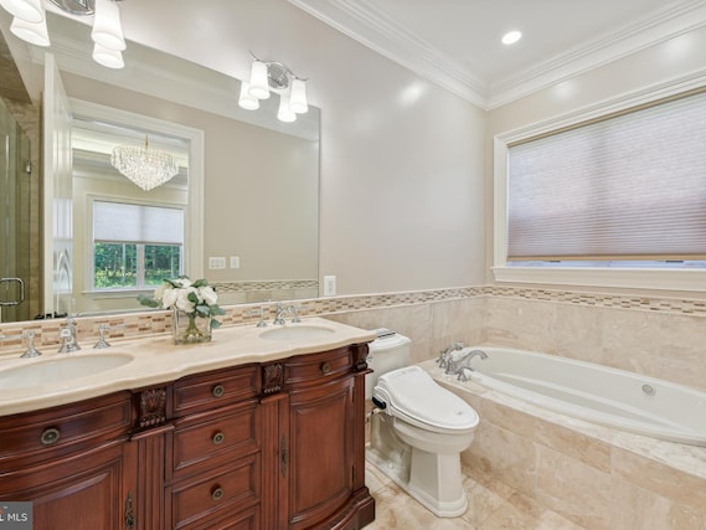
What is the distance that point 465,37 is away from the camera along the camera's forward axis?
91.0 inches

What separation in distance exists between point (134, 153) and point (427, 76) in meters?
2.11

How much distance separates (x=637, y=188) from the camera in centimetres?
229

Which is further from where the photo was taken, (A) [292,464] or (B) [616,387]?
(B) [616,387]

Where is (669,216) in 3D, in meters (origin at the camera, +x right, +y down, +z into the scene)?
(2.03, -0.31, 2.17)

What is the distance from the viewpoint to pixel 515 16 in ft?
6.93

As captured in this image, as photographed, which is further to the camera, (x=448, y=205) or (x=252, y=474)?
(x=448, y=205)

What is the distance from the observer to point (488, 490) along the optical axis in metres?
1.82

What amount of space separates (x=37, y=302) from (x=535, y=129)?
3324mm

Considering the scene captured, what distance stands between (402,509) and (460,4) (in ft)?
9.39

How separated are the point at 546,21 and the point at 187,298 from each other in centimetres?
271

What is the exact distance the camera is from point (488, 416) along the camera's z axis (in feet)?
6.30

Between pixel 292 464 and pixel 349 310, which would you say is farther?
pixel 349 310

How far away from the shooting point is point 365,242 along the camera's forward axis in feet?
7.16

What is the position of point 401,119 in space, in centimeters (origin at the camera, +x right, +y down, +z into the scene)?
(34, -104, 237)

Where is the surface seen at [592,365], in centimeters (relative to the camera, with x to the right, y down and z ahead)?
(170, 72, 239)

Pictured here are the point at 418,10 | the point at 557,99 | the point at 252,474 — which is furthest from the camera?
the point at 557,99

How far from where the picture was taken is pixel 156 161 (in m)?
1.47

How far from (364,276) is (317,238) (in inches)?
17.0

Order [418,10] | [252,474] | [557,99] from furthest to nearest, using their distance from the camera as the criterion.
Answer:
[557,99] > [418,10] > [252,474]

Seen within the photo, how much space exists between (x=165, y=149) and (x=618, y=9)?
9.06 feet

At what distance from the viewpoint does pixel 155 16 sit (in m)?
1.43

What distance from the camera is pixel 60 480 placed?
0.82m
